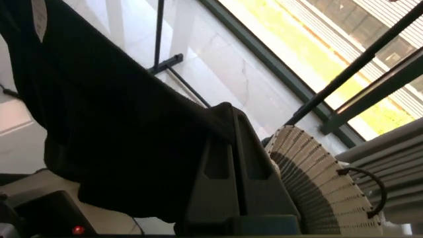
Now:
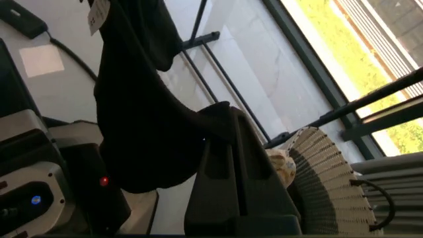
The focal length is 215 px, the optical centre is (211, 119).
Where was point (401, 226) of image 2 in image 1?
[398, 206]
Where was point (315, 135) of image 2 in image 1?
[293, 133]
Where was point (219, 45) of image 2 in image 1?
[186, 66]
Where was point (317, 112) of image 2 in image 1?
[292, 111]
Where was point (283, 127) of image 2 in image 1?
[266, 134]
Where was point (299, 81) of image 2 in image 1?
[268, 86]
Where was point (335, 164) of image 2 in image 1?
[319, 157]
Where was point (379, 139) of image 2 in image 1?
[356, 126]
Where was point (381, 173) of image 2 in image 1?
[366, 158]
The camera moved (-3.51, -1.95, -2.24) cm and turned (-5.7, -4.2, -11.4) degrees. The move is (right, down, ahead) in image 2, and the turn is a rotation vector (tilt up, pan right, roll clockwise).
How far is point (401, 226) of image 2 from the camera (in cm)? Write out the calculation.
Match in image 1: (398, 206)
Lens distortion: small
With the camera's turn undone = (398, 206) rotated by (5.7, 4.2, 11.4) degrees = (398, 224)
Shift in x = 398 − 401 = -3 px, too small to triangulate
Estimated depth ≈ 113.0 cm
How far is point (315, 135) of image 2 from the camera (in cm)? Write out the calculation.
Match in image 1: (293, 133)
Lens distortion: small
With the camera's turn undone = (293, 133) rotated by (5.7, 4.2, 11.4) degrees = (309, 130)
Shift in x = 309 − 315 = -6 px, too small to triangulate
Estimated depth ≈ 78.7 cm
